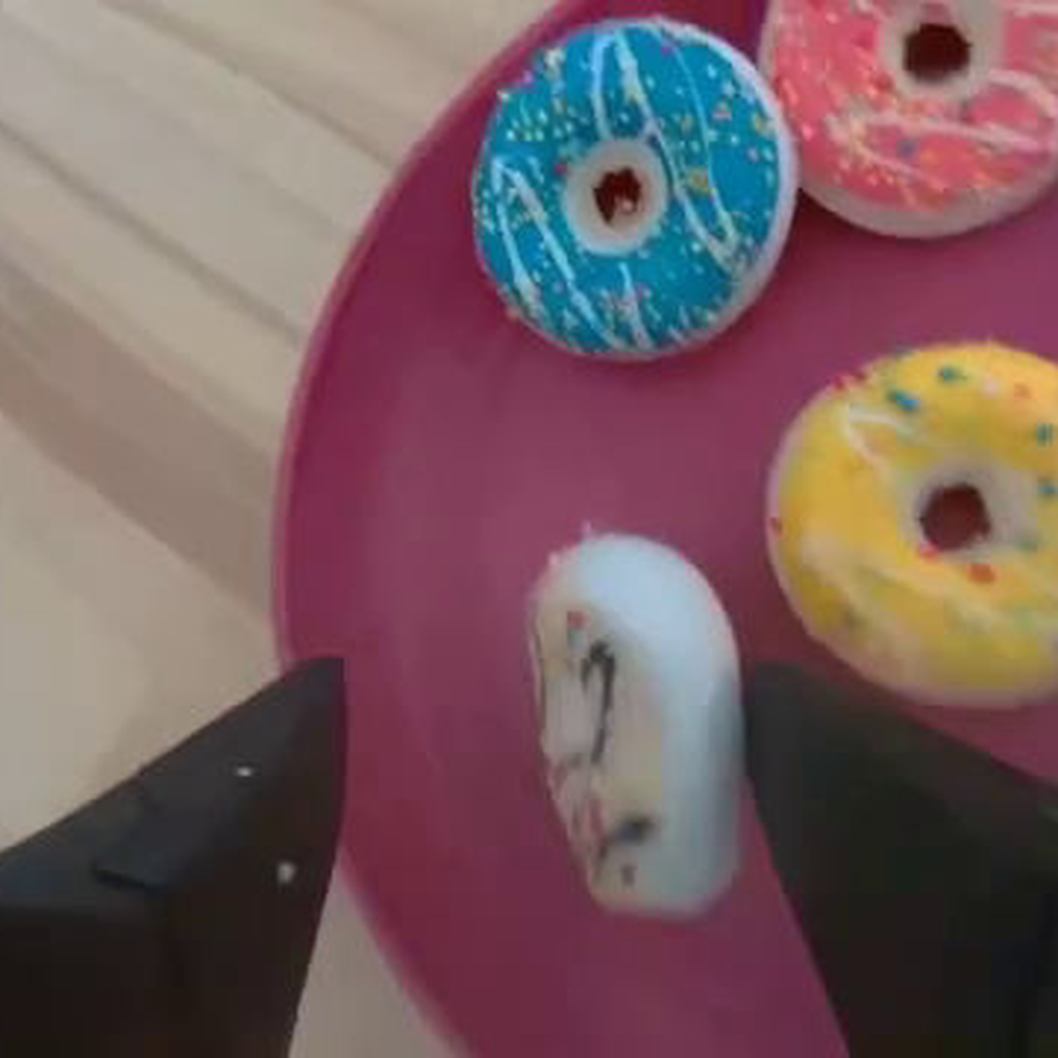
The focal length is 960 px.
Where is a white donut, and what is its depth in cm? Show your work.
Position in the image: (636, 715)
Endpoints: (623, 535), (658, 915)
Size in the image = sqrt((658 - 623)^2 + (915 - 535)^2) = 382 px
Real size ≈ 4.7 cm
Depth = focal length * real size / size in the image = 960 * 4.7 / 382 = 11.8 cm
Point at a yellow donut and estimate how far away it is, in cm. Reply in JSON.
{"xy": [968, 521], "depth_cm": 12.8}
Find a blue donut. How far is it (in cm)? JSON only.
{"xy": [630, 186], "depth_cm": 14.3}
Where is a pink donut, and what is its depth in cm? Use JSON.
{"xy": [944, 86], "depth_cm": 12.9}
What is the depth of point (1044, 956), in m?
0.061
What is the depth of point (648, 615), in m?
0.115
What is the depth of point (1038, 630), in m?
0.117
